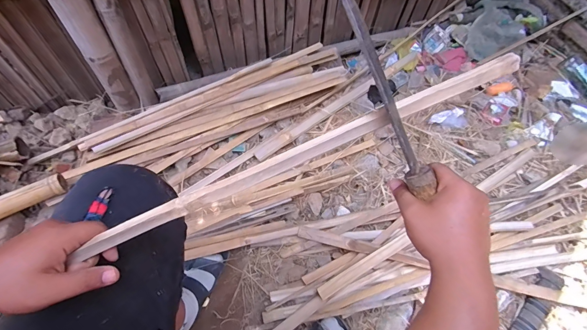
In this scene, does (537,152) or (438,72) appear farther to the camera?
(438,72)

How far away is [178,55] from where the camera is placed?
35.05 inches

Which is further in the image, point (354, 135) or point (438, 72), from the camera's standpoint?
point (438, 72)

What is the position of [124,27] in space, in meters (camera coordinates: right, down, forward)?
(-0.396, -0.320, 0.731)

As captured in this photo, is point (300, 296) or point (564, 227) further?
point (564, 227)

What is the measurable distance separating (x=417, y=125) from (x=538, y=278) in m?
0.511

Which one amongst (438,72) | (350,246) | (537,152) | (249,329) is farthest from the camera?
(438,72)

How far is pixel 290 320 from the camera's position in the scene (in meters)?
0.685

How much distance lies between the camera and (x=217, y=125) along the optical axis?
2.978ft

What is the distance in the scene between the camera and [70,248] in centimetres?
32.0

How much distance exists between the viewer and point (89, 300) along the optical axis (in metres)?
0.373

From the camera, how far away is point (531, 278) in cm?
77.4

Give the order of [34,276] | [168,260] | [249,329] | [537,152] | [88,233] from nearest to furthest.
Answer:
[34,276] → [88,233] → [168,260] → [249,329] → [537,152]

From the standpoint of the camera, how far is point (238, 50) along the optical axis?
3.201 feet

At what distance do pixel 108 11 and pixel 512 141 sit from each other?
1.190 metres

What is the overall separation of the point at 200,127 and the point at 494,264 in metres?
0.846

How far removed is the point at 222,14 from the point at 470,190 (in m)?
0.793

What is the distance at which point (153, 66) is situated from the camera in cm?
89.5

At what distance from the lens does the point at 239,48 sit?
38.21 inches

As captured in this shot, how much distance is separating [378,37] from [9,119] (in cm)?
121.5

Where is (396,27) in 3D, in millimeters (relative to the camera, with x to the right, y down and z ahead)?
(394, -529, 1231)

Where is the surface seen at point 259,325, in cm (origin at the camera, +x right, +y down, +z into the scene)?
(-7.5, 35.4, 69.0)

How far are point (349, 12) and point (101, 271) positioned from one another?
1.211 feet
